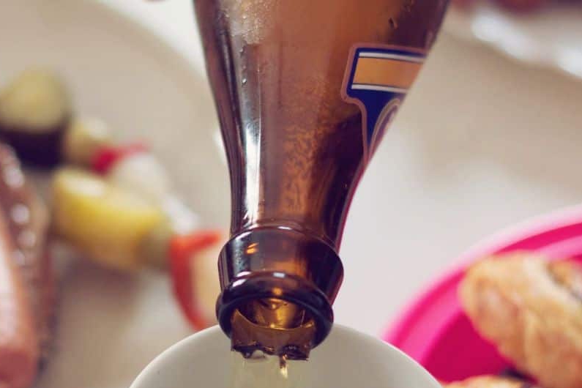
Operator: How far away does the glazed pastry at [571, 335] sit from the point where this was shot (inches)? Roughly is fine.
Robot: 17in.
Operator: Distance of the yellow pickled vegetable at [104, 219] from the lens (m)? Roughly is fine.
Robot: 0.54m.
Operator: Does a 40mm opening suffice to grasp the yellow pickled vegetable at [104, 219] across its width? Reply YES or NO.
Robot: YES.
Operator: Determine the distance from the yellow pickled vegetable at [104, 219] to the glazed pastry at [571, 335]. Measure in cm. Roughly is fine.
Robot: 17cm.
